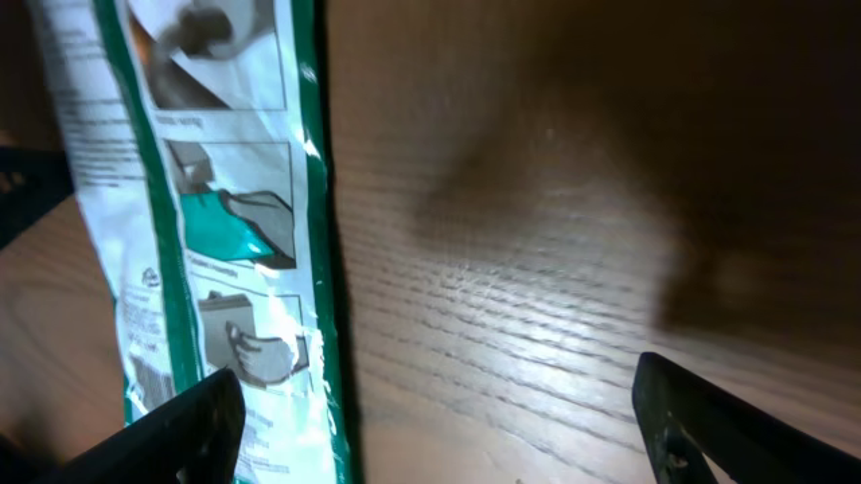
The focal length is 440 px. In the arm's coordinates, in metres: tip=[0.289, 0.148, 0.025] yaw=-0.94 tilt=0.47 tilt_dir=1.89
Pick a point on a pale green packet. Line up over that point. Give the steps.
Pale green packet: at (183, 85)
Spot straight below the gripper: (482, 326)
Offset right in the image ~ -0.104 m
Offset up in the image ~ 0.069 m
Image right, in the arm's axes = (cos(yaw), sin(yaw)) = (cos(-0.94), sin(-0.94)) = (0.590, -0.808)
Image up, in the arm's axes = (-sin(yaw), cos(yaw)) = (0.808, 0.590)
Move = offset right * image right + offset up * image up = -0.104 * (0.590, -0.808) + 0.069 * (0.808, 0.590) = (-0.006, 0.125) m
Goal = tip + move = (0.289, 0.148) + (-0.006, 0.125) = (0.283, 0.273) m
Length of the move = sqrt((-0.006)**2 + 0.125**2) = 0.125 m
Lined up to begin with (within 0.02 m)? 0.125 >= 0.02, so no
